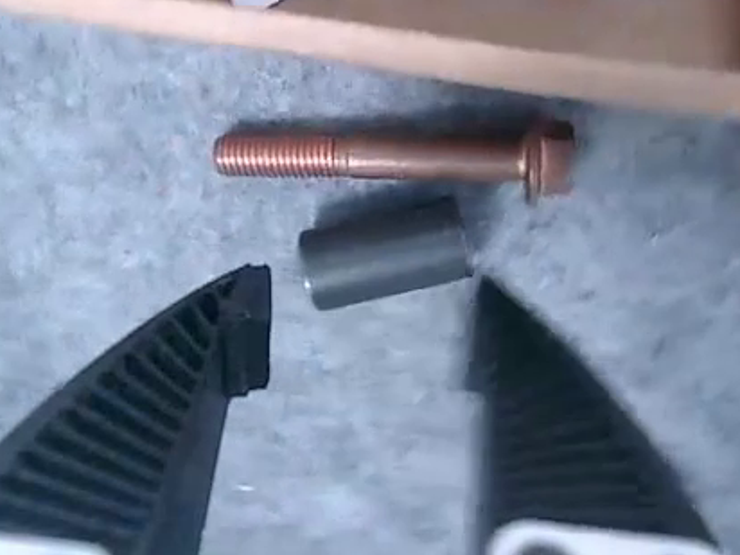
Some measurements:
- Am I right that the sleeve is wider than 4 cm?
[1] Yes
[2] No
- [2] No
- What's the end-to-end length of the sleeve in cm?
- 3.4 cm
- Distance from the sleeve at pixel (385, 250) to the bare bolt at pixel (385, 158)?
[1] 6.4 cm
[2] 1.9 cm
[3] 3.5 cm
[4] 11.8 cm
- [2] 1.9 cm
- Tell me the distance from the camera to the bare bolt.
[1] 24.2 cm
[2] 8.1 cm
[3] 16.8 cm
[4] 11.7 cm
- [3] 16.8 cm
